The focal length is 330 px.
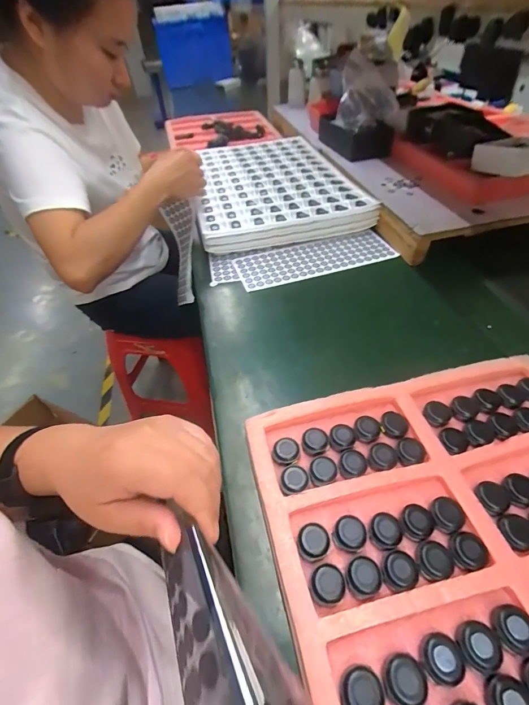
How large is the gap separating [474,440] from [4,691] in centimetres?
41.3

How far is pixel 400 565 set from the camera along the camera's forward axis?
0.284 meters

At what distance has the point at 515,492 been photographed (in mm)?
323

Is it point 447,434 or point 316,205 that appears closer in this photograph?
point 447,434

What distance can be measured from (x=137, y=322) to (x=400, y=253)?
26.73 inches

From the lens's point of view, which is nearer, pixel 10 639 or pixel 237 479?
pixel 10 639

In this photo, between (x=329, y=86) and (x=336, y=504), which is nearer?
(x=336, y=504)

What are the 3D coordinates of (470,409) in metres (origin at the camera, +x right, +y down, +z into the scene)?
(0.236, 0.066, 0.383)

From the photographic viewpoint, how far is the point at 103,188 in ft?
2.091

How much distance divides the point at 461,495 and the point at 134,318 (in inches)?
32.78

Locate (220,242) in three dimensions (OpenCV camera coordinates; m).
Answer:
(-0.083, -0.208, 0.634)

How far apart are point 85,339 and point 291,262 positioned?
1.328m

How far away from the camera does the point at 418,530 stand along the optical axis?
0.989ft

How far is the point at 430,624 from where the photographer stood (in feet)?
0.879

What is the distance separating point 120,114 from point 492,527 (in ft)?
2.918

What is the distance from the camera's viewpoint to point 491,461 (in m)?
0.342

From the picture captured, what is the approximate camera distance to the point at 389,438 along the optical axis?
370 millimetres

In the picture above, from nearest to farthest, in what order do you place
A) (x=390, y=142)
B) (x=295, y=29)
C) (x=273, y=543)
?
(x=273, y=543) → (x=390, y=142) → (x=295, y=29)

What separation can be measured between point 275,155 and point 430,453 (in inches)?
31.06

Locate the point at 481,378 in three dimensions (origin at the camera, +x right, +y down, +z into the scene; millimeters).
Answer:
(268, 32, 412)

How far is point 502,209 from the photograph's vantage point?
1.948 ft

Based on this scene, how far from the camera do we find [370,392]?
0.402m

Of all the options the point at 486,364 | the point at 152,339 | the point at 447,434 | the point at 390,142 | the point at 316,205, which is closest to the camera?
the point at 447,434
